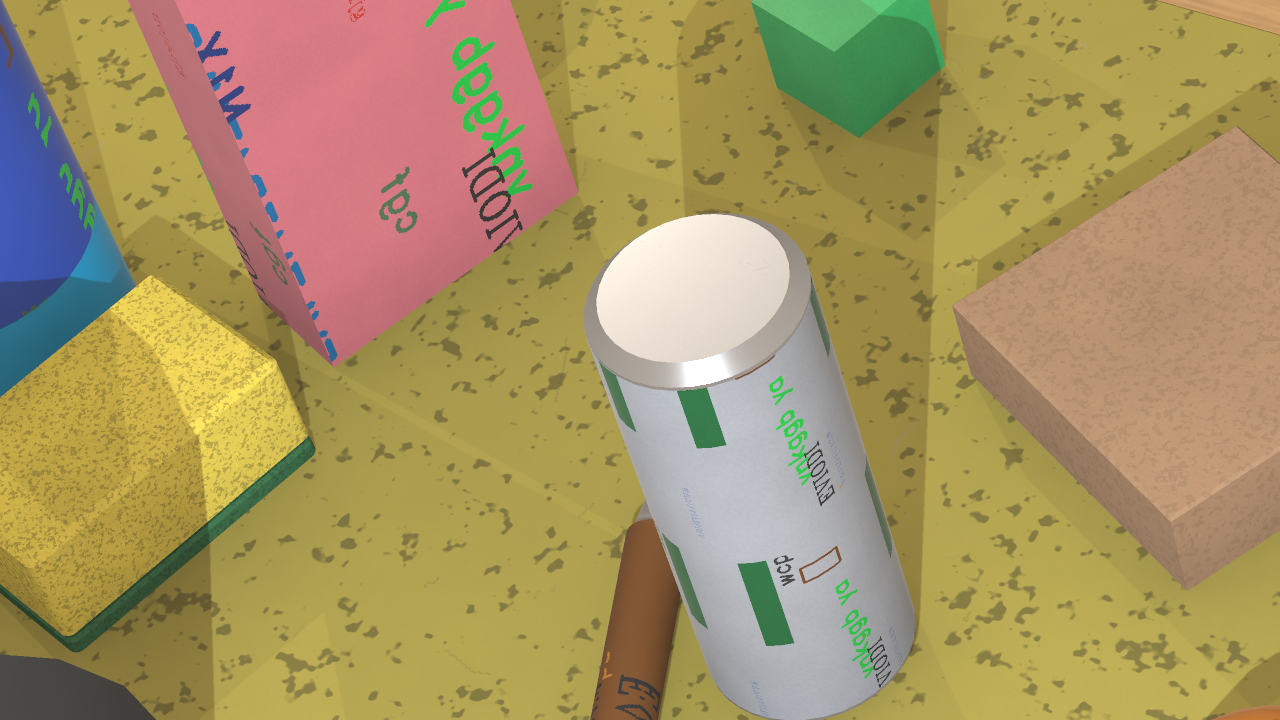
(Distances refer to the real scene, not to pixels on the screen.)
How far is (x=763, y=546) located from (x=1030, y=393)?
0.110 metres

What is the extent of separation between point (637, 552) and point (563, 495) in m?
0.047

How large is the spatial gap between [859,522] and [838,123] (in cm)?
20.1

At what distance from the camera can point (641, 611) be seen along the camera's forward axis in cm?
112.2

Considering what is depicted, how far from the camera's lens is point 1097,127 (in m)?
1.218

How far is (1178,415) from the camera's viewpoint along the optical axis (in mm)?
1107

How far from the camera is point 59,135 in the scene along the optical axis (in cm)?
120.9

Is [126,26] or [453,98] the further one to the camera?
[126,26]

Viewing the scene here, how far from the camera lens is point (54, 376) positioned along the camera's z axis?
119.3 centimetres

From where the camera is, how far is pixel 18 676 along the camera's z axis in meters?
0.890

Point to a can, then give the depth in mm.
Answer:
(752, 464), 1033 mm

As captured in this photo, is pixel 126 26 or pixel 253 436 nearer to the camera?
pixel 253 436

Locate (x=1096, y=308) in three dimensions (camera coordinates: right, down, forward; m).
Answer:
(0.115, -0.013, 1.136)

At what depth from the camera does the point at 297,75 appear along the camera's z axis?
1.161 metres

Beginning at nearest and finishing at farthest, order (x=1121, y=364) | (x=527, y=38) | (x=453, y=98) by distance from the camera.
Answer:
(x=1121, y=364), (x=453, y=98), (x=527, y=38)

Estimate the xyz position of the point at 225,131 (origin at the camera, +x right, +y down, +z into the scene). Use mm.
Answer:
(-106, -59, 1163)

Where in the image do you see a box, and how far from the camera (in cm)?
(1155, 355), 112.1 cm

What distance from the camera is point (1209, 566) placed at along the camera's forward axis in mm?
1105

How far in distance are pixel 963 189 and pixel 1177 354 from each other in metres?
0.114
